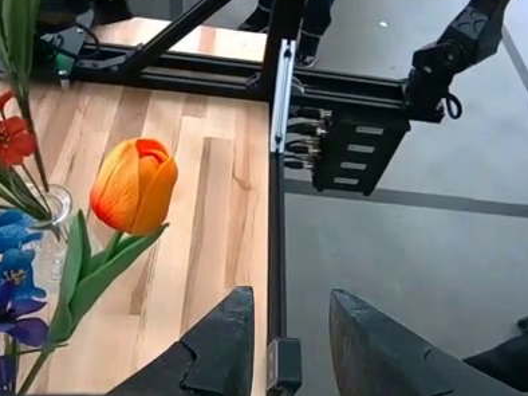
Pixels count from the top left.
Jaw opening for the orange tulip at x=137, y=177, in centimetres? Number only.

3.1

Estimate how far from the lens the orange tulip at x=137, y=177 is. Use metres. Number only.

0.179

